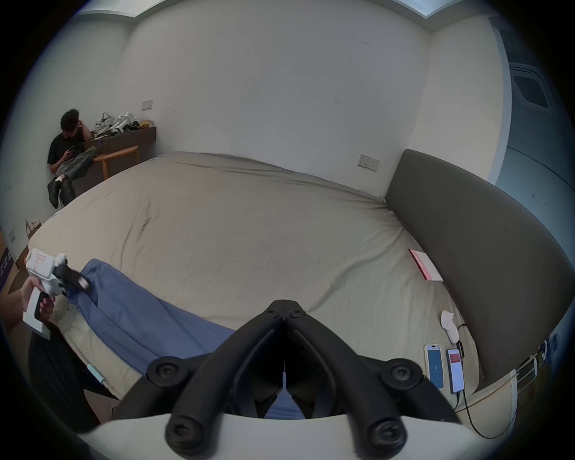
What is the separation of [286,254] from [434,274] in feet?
2.35

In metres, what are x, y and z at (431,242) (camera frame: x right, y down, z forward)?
(0.774, 0.066, 0.694)

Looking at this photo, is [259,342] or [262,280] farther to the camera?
[262,280]

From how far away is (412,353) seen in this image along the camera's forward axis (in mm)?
288

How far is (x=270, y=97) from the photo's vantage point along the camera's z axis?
40.01 inches

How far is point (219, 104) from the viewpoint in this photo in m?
1.05

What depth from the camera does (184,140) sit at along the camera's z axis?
122.9 centimetres

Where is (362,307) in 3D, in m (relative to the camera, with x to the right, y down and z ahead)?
(0.205, 0.210, 0.406)

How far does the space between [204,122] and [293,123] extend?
75.2 centimetres

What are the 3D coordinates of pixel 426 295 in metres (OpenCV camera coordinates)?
(0.529, 0.247, 0.476)

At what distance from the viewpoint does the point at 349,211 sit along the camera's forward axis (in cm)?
90.4

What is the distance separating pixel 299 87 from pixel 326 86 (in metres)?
0.20

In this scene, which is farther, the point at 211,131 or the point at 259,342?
the point at 211,131

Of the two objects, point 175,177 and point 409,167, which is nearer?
point 175,177

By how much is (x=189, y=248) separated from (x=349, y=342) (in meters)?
0.49

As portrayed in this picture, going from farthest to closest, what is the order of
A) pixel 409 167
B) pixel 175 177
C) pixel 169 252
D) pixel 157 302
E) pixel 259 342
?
1. pixel 409 167
2. pixel 175 177
3. pixel 169 252
4. pixel 157 302
5. pixel 259 342

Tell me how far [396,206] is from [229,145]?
55.63 inches

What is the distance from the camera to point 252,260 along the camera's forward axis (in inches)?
18.36

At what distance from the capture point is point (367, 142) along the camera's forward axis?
1123 millimetres

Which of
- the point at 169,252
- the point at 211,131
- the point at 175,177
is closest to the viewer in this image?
the point at 169,252

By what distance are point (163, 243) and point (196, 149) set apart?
4.044 feet

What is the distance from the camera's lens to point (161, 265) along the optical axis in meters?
0.36

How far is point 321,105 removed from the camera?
1.02 meters
